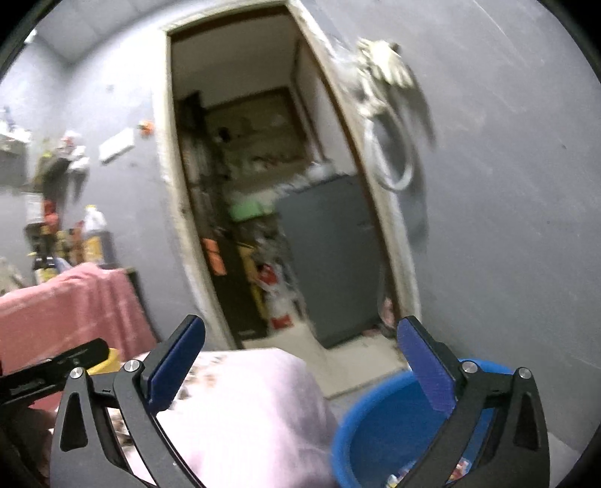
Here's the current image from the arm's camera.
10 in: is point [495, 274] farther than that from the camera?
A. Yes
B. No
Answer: A.
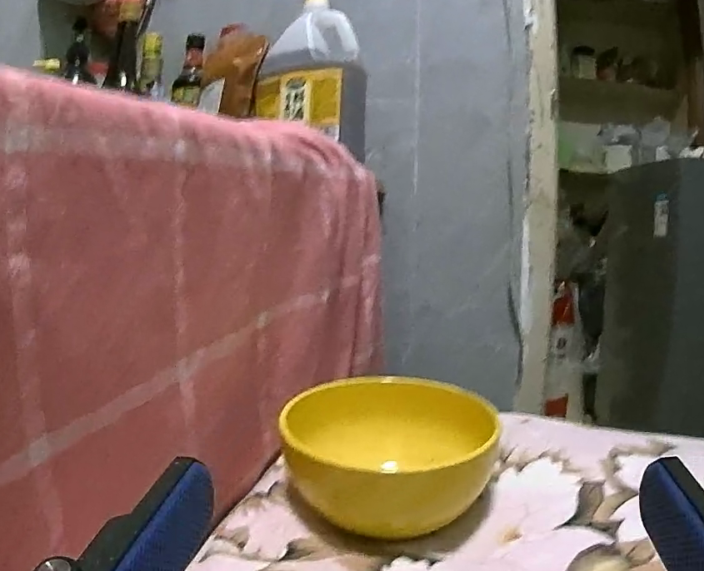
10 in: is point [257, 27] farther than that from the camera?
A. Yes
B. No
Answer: A.
